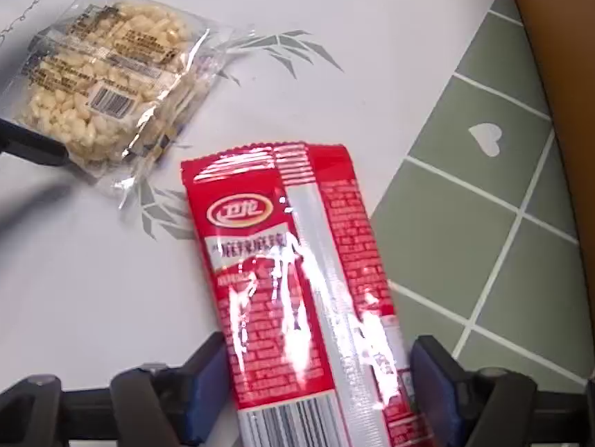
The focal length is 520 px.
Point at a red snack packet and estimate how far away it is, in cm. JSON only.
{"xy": [322, 385], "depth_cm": 13.1}
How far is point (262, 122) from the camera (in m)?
0.202
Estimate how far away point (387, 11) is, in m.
0.223
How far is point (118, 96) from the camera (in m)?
0.187
